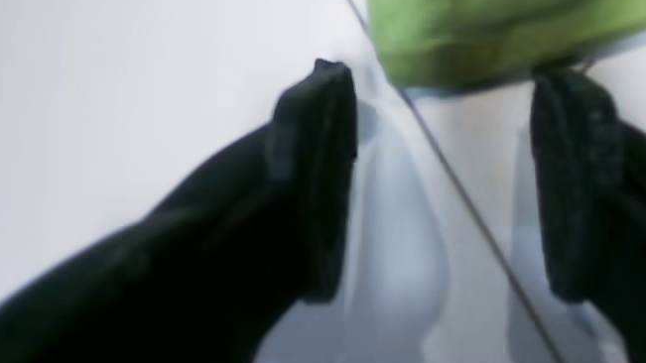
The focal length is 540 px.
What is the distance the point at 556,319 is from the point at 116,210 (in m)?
0.120

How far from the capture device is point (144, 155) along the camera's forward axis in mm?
164

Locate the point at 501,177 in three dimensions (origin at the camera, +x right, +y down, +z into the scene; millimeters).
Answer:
(43, -1, 124)

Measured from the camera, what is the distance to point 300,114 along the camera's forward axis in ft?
0.284

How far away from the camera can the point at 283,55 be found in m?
0.149

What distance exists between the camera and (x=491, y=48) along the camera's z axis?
0.395 feet

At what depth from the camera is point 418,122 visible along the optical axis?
0.133 meters

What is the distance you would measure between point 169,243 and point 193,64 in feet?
0.322

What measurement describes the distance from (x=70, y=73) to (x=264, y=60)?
6.3 cm

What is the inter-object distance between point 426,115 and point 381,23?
2.6 centimetres

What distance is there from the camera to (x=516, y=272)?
12.1 cm

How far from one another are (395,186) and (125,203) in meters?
0.077

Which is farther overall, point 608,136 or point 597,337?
point 597,337

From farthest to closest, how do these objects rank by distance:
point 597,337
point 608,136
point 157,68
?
1. point 157,68
2. point 597,337
3. point 608,136

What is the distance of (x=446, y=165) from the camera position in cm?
13.0

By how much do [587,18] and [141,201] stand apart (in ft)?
0.415

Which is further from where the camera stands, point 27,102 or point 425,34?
point 27,102

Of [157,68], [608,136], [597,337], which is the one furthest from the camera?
[157,68]

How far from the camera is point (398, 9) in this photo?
4.72 inches

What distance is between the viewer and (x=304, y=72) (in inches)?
5.72

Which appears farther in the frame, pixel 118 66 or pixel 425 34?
pixel 118 66

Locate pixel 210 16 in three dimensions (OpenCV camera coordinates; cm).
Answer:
(-3.0, -4.7, 16.0)

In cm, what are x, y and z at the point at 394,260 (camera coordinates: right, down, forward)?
(1.8, 1.9, 13.2)
